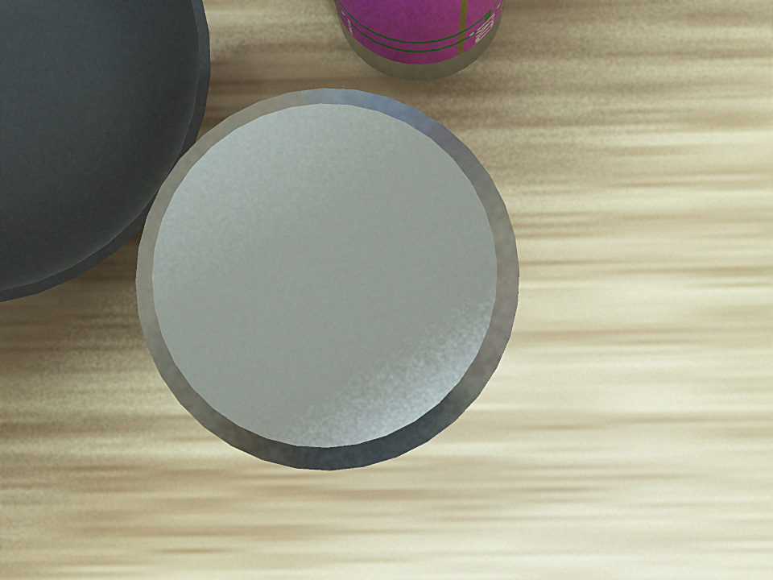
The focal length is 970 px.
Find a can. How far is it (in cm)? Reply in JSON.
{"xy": [327, 279], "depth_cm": 16.2}
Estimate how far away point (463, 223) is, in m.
0.162
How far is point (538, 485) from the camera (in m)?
0.276
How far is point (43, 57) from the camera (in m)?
0.293
